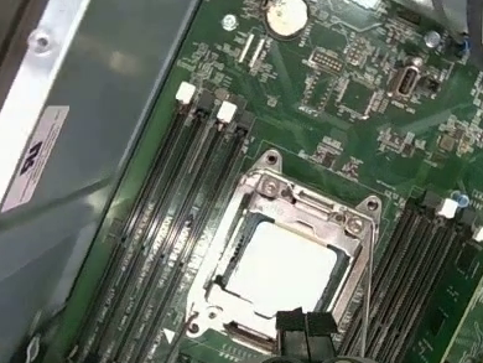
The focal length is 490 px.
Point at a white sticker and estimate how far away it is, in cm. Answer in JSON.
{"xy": [45, 138], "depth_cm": 13.3}
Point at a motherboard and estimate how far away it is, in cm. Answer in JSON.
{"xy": [328, 162], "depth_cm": 24.8}
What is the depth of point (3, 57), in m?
0.092
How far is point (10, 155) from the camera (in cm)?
9.4
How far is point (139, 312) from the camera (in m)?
0.247
